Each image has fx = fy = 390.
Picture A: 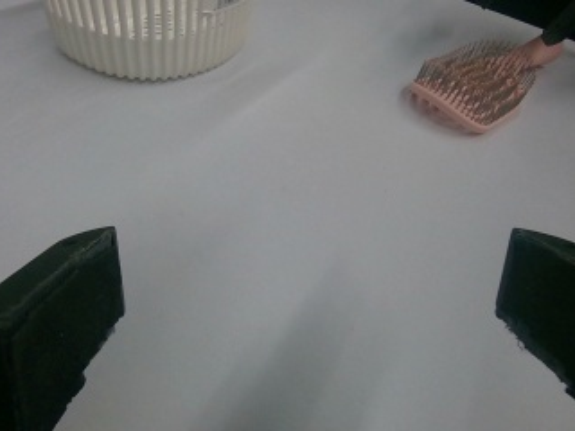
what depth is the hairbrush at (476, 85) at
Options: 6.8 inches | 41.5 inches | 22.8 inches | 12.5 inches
12.5 inches
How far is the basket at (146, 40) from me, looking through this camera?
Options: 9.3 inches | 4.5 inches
9.3 inches
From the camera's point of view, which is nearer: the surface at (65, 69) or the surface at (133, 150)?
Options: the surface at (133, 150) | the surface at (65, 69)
the surface at (133, 150)
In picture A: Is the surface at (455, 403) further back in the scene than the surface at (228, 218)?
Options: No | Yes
No
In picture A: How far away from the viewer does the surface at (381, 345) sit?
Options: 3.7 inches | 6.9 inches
6.9 inches
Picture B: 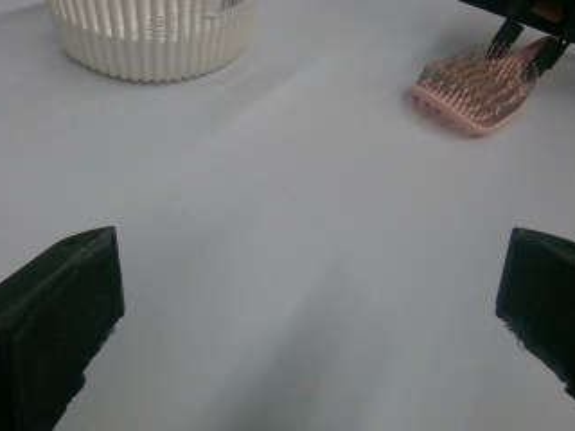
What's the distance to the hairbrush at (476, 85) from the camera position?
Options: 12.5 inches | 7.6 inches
12.5 inches
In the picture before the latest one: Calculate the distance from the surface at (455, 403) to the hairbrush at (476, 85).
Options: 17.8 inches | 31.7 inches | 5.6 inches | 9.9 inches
9.9 inches
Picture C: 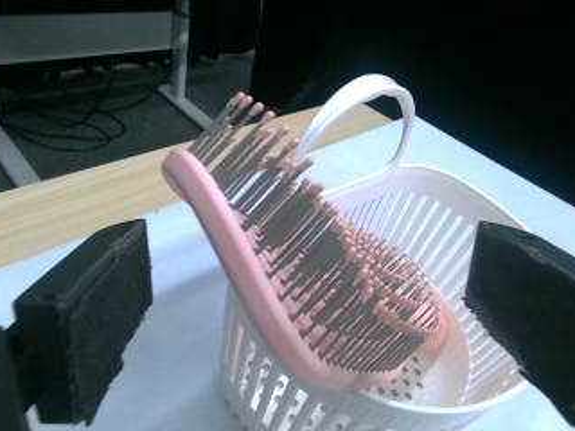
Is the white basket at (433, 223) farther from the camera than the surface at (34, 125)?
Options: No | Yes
No
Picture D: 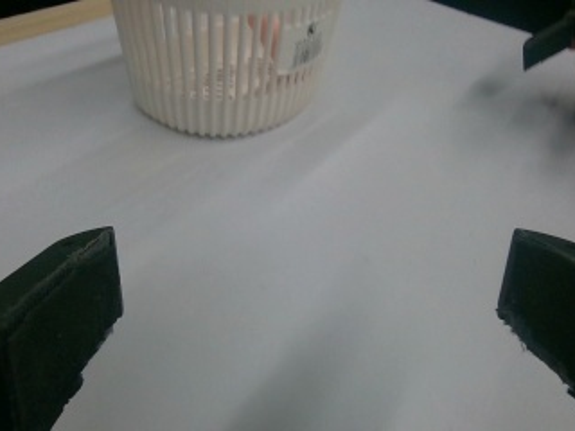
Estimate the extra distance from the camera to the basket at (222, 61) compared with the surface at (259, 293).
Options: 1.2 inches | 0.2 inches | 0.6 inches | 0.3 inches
1.2 inches
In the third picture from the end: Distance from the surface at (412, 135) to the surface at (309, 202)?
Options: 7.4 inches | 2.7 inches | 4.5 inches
4.5 inches
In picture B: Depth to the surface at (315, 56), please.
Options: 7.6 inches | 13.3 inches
13.3 inches
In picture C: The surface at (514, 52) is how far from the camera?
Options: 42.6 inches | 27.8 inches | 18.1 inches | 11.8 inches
42.6 inches
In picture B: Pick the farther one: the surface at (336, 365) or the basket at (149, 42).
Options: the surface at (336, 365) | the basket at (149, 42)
the basket at (149, 42)
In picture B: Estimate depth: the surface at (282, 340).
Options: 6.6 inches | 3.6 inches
6.6 inches
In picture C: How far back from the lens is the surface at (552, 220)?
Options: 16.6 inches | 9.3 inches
16.6 inches
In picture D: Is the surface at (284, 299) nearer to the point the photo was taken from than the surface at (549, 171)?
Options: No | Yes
Yes
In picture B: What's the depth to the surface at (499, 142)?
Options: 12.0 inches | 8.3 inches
12.0 inches
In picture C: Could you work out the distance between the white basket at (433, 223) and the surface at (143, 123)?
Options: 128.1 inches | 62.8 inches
62.8 inches
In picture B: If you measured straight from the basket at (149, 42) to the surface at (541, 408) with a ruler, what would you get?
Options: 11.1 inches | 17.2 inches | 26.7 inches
11.1 inches
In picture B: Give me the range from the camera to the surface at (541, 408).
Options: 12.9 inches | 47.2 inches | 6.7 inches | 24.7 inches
6.7 inches
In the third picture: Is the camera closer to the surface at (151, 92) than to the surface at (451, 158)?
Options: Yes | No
No
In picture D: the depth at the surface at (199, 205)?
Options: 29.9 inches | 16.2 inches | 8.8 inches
8.8 inches
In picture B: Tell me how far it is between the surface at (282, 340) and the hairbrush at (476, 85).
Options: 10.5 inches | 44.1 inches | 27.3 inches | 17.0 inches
10.5 inches
